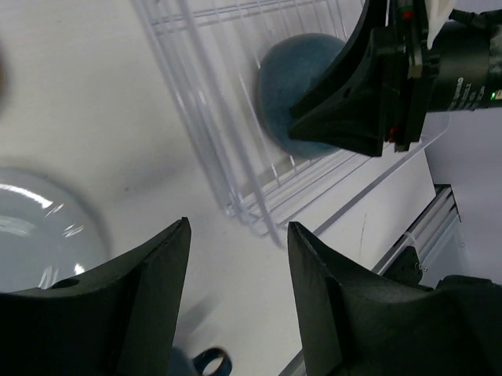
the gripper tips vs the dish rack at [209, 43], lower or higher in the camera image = lower
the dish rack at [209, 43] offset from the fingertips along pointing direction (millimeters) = 240
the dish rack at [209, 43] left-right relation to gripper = left
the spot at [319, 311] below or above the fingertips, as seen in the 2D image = below
